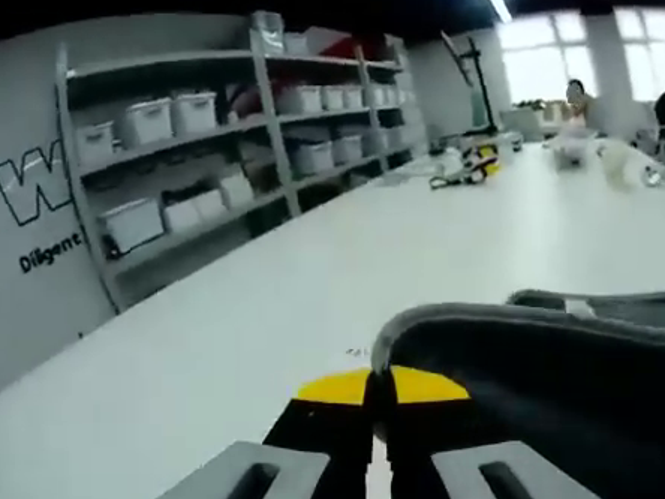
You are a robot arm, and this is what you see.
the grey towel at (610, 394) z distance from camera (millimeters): 85
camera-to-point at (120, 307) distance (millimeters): 1458
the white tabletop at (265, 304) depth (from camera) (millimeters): 504
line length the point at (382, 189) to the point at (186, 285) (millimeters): 762
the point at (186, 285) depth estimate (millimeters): 697
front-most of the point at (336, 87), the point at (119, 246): point at (119, 246)
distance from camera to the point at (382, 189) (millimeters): 1147
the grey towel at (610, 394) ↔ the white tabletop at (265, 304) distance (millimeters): 475
